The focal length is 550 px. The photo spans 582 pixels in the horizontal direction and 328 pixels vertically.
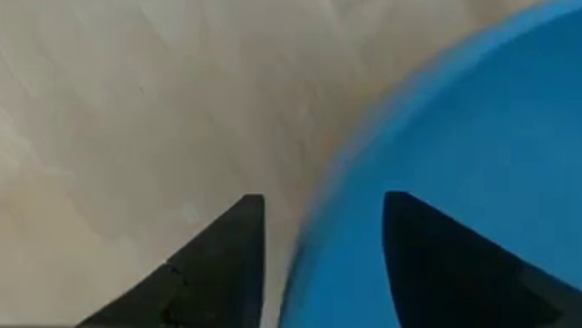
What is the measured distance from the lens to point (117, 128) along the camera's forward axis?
0.15 meters

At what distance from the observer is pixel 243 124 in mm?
155

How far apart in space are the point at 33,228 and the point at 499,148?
12.9 cm

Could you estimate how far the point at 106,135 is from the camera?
0.15 metres

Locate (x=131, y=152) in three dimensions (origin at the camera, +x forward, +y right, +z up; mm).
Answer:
(153, -45, 3)

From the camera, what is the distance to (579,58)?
0.13m

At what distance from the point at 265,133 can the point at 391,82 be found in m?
0.04

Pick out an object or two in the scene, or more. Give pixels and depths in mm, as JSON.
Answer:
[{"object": "blue bowl", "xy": [574, 203], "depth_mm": 152}]

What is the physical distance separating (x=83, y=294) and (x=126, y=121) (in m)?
0.05

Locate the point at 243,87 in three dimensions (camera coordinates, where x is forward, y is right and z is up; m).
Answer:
(0.153, -0.014, 0.022)

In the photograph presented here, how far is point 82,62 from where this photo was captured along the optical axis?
0.478ft

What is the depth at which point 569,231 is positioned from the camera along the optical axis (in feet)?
0.51

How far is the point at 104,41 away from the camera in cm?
14.5

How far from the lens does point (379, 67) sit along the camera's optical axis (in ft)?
0.51

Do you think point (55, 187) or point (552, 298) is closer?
point (552, 298)

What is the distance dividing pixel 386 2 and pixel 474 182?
55mm

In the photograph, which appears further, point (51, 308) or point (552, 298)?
point (51, 308)
